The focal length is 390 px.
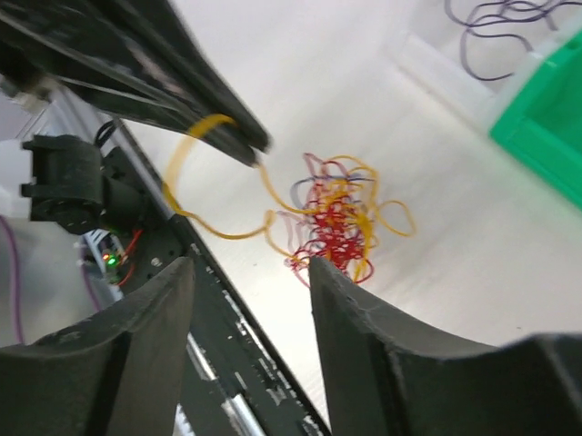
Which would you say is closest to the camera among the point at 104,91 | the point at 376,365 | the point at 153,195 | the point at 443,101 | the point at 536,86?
the point at 376,365

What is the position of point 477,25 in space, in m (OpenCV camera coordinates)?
(0.167, -0.173, 0.370)

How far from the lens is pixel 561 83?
0.955 ft

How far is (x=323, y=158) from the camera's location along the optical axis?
40.2cm

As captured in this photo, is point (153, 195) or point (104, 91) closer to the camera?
point (104, 91)

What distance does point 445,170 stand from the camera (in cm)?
35.6

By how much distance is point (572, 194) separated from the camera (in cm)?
29.0

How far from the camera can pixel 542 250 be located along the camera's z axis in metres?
0.317

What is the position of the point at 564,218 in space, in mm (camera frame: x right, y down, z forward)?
(206, 0, 316)

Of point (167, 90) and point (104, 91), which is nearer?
point (167, 90)

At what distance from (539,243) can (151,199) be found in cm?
39.3

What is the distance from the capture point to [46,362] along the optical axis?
0.041 metres

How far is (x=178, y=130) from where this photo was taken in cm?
15.1

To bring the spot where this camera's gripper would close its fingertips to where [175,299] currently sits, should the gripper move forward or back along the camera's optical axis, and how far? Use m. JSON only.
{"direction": "back", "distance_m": 0.041}

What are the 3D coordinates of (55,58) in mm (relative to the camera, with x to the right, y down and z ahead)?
(-83, -56, 130)

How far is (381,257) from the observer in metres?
0.359

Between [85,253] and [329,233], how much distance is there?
1.099 feet

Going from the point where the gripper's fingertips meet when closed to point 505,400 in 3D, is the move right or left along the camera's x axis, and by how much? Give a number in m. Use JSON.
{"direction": "right", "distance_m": 0.037}

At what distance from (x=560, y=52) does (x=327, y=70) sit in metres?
0.211

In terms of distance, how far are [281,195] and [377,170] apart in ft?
0.326

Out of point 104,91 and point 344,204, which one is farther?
point 344,204

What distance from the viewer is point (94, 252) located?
0.495m

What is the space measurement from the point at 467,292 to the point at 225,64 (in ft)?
1.206

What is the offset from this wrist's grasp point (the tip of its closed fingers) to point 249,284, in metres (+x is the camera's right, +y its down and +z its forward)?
(-0.027, 0.052, 0.255)

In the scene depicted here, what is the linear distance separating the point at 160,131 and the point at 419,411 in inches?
19.71

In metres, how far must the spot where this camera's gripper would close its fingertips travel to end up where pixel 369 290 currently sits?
0.231

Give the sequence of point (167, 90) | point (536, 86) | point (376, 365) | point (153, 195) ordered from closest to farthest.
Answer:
point (376, 365) → point (167, 90) → point (536, 86) → point (153, 195)
